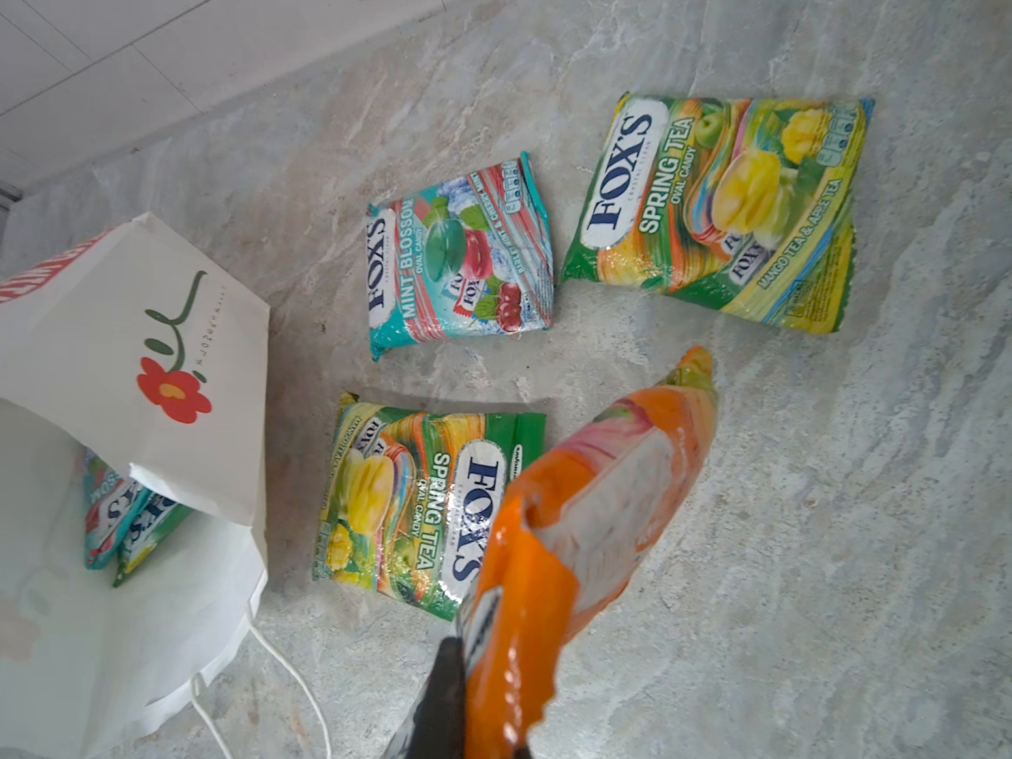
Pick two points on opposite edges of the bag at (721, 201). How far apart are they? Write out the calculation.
Actual span ≈ 12.1 cm
Opposite edges: (700, 304), (743, 99)
Span in the image = sqrt((743 - 700)^2 + (304 - 99)^2) = 209 px
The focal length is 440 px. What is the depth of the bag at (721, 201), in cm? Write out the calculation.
Distance = focal length * actual span / span in the image = 440 * 12.1 / 209 = 25.5 cm
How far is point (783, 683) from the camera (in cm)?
23.1
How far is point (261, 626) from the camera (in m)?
0.35
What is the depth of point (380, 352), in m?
0.34
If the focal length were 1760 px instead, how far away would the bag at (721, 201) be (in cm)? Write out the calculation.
Distance = focal length * actual span / span in the image = 1760 * 12.1 / 209 = 101.9 cm
